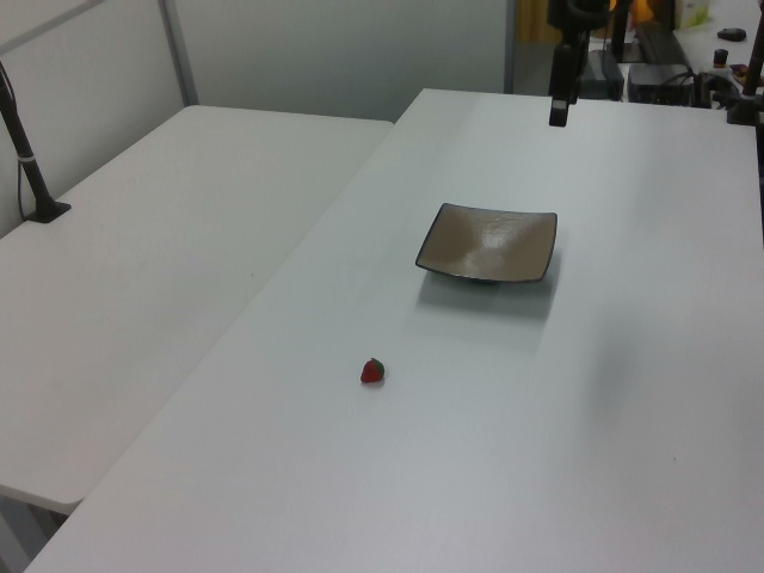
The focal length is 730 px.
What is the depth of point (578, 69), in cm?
90.3
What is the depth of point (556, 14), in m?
0.885
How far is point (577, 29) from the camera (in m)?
0.879
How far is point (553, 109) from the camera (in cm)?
92.0
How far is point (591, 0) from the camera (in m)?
0.861
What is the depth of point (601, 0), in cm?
86.5
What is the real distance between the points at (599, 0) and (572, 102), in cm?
16.5
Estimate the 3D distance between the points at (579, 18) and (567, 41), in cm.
2.9
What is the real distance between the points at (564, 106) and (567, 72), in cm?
5.0
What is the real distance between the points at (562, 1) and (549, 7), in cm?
2.4
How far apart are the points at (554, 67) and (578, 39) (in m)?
0.048
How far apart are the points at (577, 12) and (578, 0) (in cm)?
1.3
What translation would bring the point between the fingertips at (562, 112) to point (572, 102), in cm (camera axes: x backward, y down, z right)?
-3.2, -2.2, 2.1
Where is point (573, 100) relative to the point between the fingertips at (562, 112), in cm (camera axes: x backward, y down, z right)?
-3.0, -2.4, 2.2
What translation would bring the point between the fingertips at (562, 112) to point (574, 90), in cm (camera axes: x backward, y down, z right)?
-2.2, -3.6, 2.2
